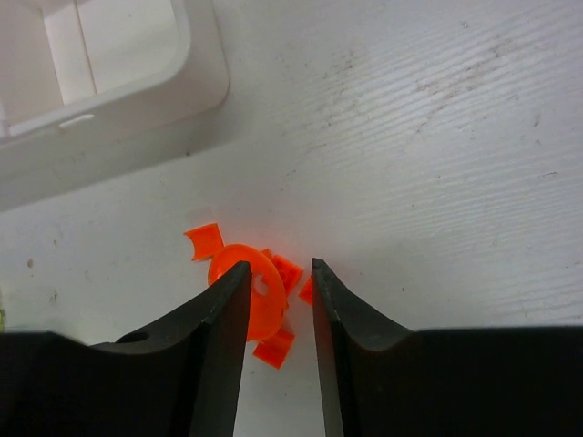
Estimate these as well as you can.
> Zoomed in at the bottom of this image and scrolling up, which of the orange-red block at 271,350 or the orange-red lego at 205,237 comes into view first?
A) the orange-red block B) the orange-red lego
A) the orange-red block
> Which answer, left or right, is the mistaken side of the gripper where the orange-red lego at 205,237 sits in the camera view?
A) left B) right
B) right
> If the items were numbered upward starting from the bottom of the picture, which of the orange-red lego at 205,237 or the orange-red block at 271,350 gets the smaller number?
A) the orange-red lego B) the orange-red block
B) the orange-red block
